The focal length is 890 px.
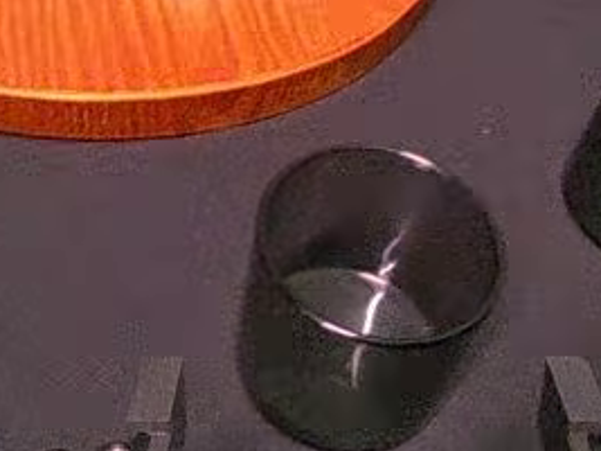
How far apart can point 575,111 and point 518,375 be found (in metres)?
0.134

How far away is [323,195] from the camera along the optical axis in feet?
0.876

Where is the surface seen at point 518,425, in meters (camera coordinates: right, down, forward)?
(0.065, 0.059, 0.271)

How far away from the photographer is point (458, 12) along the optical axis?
15.61 inches

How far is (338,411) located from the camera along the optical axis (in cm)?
23.8

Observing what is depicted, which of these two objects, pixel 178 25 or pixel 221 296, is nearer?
pixel 221 296

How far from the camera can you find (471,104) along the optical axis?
0.358 meters

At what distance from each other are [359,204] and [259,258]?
0.181 feet

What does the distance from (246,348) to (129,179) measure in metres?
0.085

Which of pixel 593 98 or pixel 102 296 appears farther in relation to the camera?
pixel 593 98

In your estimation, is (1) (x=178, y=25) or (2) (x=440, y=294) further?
(1) (x=178, y=25)

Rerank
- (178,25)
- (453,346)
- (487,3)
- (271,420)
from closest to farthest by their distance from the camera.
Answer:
(453,346)
(271,420)
(178,25)
(487,3)

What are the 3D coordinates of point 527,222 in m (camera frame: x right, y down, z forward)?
(0.083, -0.001, 0.324)

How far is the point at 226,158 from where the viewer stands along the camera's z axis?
32.1 cm

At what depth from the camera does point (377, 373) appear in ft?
0.726

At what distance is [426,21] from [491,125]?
0.216ft

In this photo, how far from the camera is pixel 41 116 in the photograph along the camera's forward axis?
307 mm

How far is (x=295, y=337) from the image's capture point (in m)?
0.224

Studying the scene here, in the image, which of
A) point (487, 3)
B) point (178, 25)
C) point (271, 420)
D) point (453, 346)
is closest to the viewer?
point (453, 346)

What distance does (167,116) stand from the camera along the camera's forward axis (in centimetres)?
31.6

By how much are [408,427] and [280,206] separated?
0.070 metres

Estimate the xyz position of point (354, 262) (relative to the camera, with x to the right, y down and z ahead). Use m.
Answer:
(0.018, 0.012, 0.292)

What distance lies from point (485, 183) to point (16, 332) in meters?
0.172
